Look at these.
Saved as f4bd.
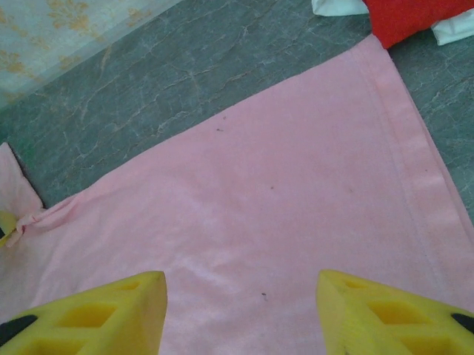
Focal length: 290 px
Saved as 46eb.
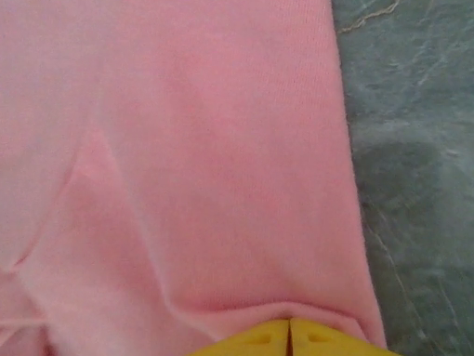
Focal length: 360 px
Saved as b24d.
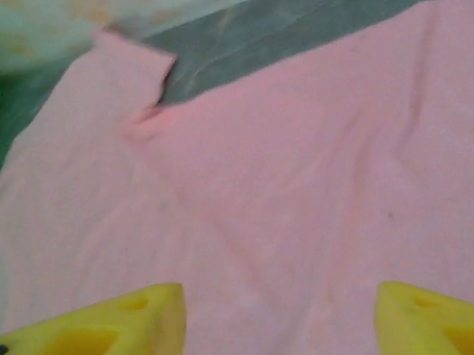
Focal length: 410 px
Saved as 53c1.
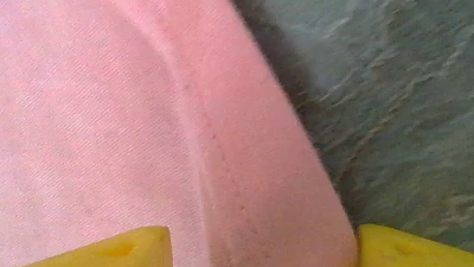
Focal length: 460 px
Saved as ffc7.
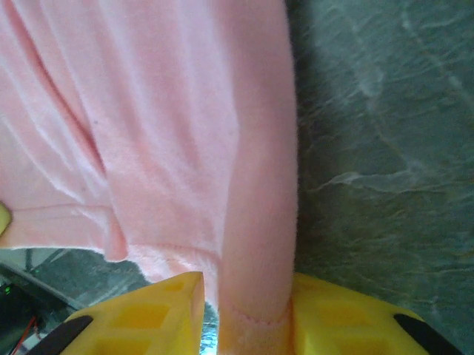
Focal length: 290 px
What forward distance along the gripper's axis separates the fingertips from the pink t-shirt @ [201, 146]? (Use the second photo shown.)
3.0 centimeters.
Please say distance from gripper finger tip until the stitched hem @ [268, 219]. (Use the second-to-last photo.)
0.6 centimeters.
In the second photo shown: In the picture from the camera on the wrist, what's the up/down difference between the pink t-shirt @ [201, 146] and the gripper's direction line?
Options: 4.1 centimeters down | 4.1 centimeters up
4.1 centimeters up
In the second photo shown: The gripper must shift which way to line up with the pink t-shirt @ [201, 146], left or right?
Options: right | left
left
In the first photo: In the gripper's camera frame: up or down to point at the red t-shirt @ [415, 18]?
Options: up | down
up
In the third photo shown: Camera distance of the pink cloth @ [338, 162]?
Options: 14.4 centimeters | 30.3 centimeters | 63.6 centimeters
30.3 centimeters
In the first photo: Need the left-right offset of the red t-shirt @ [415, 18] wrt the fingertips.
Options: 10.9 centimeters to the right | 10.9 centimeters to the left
10.9 centimeters to the right
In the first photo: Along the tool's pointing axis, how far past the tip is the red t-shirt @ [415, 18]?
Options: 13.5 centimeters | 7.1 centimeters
13.5 centimeters
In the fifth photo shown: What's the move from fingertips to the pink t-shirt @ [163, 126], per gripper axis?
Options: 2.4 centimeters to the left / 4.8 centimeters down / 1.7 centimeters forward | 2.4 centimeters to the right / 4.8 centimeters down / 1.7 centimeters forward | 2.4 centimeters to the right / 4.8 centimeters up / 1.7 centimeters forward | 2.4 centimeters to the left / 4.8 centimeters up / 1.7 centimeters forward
2.4 centimeters to the left / 4.8 centimeters up / 1.7 centimeters forward
